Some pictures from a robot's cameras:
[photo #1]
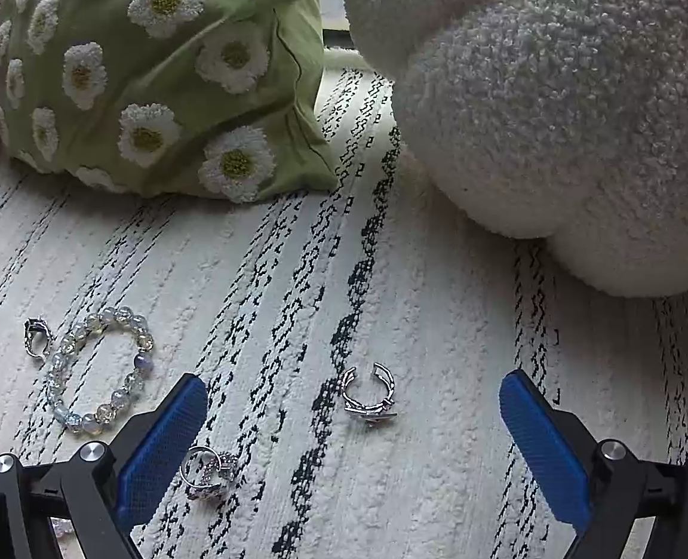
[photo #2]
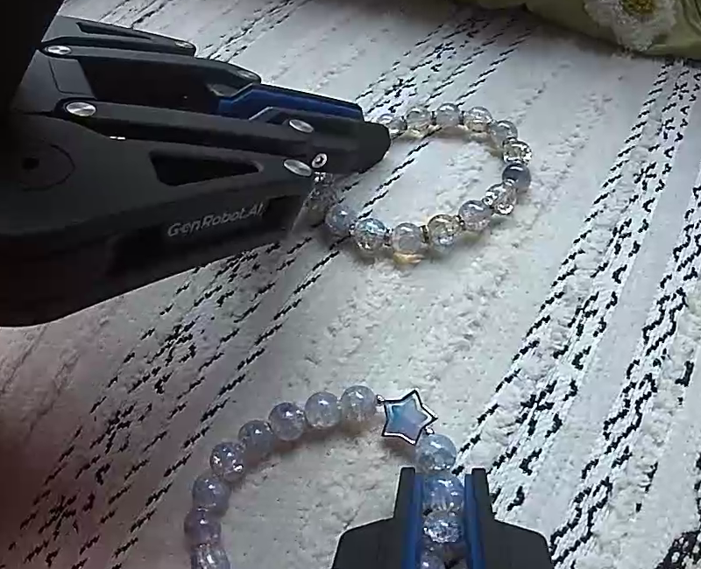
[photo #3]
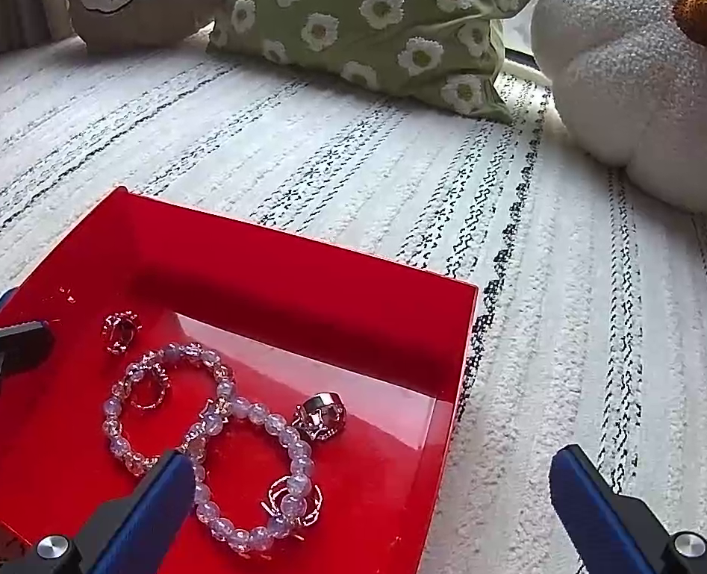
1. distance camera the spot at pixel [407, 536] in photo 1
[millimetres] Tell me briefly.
124 mm or so.
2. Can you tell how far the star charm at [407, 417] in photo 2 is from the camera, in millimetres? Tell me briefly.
137 mm from the camera.
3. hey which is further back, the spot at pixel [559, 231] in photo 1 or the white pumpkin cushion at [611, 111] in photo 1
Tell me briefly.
The spot at pixel [559, 231] in photo 1 lies farther out.
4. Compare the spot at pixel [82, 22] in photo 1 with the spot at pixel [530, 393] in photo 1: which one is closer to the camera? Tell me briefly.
That would be the spot at pixel [530, 393] in photo 1.
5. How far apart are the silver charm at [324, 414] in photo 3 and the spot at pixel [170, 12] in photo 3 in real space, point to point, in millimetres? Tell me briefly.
Close to 600 mm.
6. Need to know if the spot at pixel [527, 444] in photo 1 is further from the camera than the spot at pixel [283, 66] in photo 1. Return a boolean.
false
